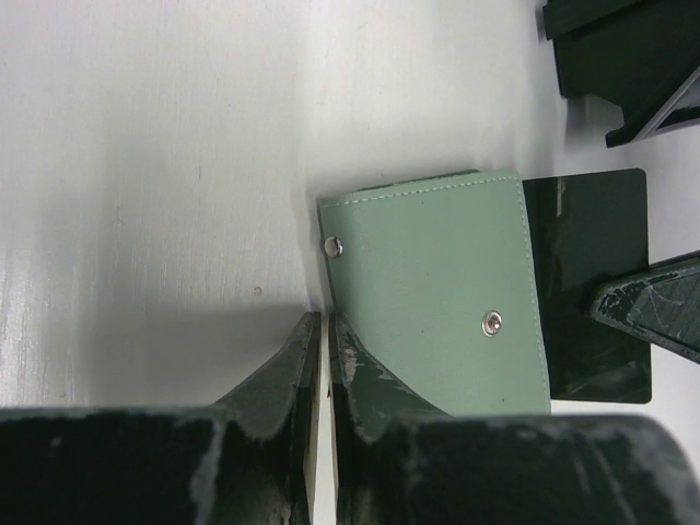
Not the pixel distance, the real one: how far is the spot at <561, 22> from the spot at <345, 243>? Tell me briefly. About 5.5 inches, straight-line.
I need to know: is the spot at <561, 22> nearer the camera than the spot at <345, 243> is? No.
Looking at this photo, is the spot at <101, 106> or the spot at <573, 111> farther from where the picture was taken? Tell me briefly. The spot at <573, 111> is deeper.
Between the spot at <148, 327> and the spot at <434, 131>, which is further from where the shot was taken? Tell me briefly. It's the spot at <434, 131>.
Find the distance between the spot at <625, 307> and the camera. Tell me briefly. Close to 6.6 inches.
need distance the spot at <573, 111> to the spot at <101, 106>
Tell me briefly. Around 7.8 inches.
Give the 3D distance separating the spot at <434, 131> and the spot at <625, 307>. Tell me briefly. roughly 3.6 inches
